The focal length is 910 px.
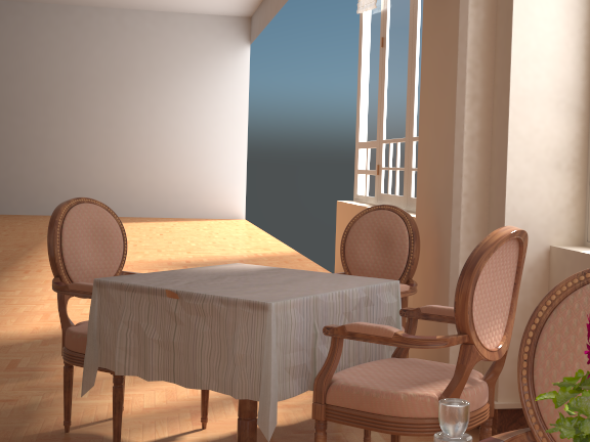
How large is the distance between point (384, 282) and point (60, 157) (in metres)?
15.1

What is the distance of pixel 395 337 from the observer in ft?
8.69

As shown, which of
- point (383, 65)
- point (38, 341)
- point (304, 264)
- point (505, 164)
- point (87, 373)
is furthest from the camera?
point (304, 264)

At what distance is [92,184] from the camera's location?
57.8 feet

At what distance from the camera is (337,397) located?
2781 mm

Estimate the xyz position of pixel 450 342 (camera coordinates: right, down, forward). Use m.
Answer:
(0.45, 0.35, 2.60)

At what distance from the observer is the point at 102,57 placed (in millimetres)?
17506

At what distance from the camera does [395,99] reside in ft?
21.9

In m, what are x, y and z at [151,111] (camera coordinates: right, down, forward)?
(-2.78, -2.13, 17.70)

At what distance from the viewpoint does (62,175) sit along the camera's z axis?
57.6ft

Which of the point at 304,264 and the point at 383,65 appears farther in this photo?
the point at 304,264

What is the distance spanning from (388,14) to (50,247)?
13.3 ft

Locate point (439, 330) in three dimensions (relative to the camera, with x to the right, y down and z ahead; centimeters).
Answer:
(63, 48, 393)

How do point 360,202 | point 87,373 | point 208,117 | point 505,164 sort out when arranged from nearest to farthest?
point 87,373
point 505,164
point 360,202
point 208,117

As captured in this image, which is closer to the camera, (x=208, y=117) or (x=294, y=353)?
(x=294, y=353)

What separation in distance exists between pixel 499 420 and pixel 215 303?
1453 millimetres

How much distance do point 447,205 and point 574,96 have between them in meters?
0.69

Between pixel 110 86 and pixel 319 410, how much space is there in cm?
1551

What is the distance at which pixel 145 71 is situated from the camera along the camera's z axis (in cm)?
1764

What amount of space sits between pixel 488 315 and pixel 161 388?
216 cm

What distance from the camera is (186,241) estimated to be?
12590mm

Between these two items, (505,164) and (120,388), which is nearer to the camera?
(120,388)

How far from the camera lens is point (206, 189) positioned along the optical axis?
18.0m
